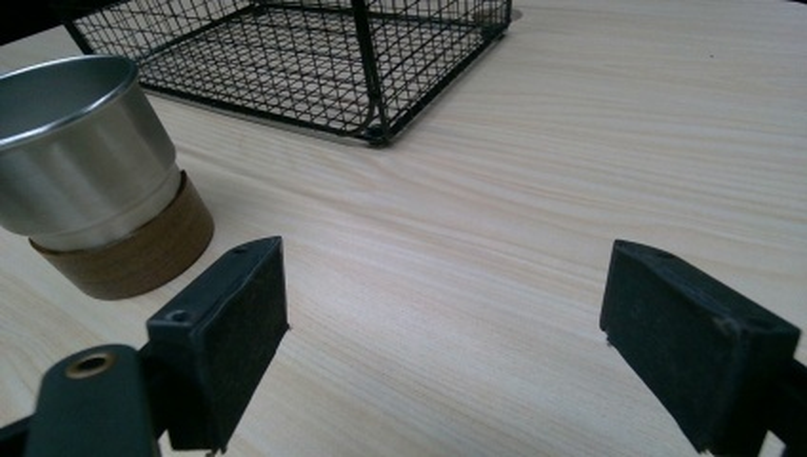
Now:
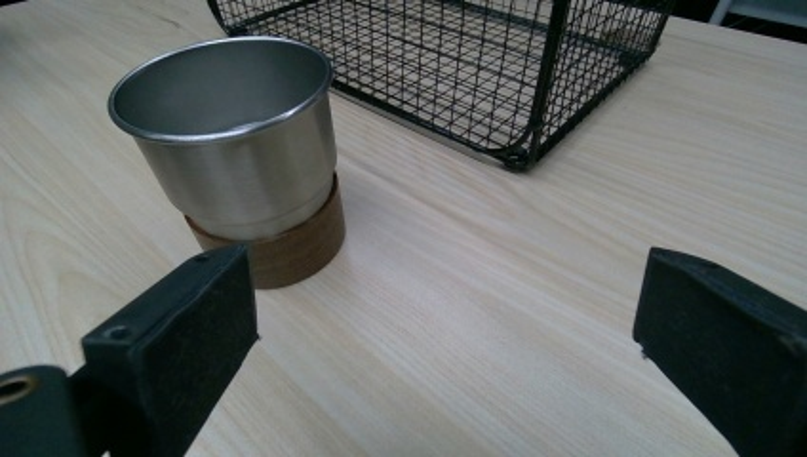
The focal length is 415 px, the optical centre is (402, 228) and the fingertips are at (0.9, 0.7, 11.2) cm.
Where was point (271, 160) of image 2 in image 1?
[90, 156]
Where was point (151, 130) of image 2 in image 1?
out of view
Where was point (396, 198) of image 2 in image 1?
[267, 193]
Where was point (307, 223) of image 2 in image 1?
[156, 220]
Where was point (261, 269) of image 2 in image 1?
[118, 276]
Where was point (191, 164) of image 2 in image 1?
[4, 175]
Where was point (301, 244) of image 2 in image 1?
[153, 244]
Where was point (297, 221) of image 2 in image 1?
[145, 219]
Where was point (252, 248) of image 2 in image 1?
[98, 254]
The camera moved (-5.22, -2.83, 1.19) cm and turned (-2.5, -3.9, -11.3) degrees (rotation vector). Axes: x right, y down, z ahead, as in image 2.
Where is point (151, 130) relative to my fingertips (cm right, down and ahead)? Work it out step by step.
Same point in image 1: out of view, so can't triangulate
Depth by eye ~ 16.4 cm
Right of the camera = (x - centre x) * depth / focal length = (151 - 402) * 16.4 / 415 = -9.9 cm
Down from the camera = (y - centre y) * depth / focal length = (130 - 228) * 16.4 / 415 = -3.9 cm
From the fingertips = (right, down, depth) - fingertips = (-9.9, -3.9, 16.4) - (0.9, 0.7, 11.2) = (-10.8, -4.6, 5.2) cm
Between the fingers? no
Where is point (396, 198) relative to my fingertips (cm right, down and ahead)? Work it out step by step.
Same point in image 1: (267, 193)
Lens distortion: small
Corrected for the turn = (267, 193) rotated by (2.5, 3.9, 11.3) degrees = (308, 153)
Shift in x = 308 - 396 = -88 px
Pixels from centre = 308 - 402 = -94 px
Depth = (focal length * move right - pixels from centre * move ahead) / shift = (415 * (-5.22) - (-94) * 1.19) / (-88) = (-2166.3 - (-111.86)) / (-88) = -2054.44 / (-88) = 23.3 cm
Right of the camera = (x - centre x) * depth / focal length = (396 - 402) * 23.3 / 415 = -0.3 cm
Down from the camera = (y - centre y) * depth / focal length = (198 - 228) * 23.3 / 415 = -1.7 cm
From the fingertips = (right, down, depth) - fingertips = (-0.3, -1.7, 23.3) - (0.9, 0.7, 11.2) = (-1.2, -2.4, 12.1) cm
Between the fingers? no
